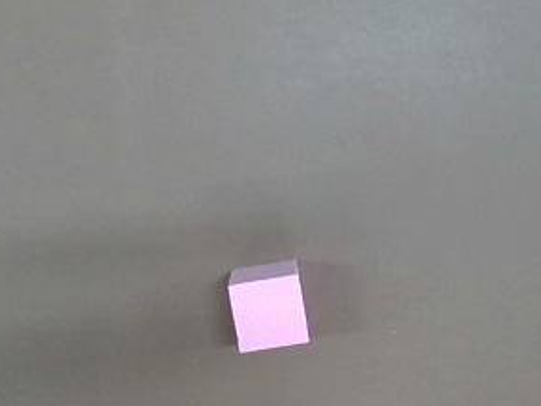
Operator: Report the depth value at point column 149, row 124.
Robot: Around 65.6cm.
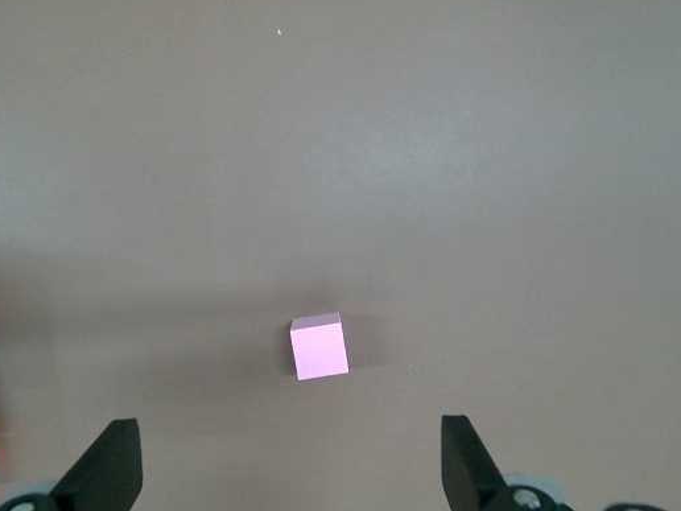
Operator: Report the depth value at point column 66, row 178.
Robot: Around 63.5cm.
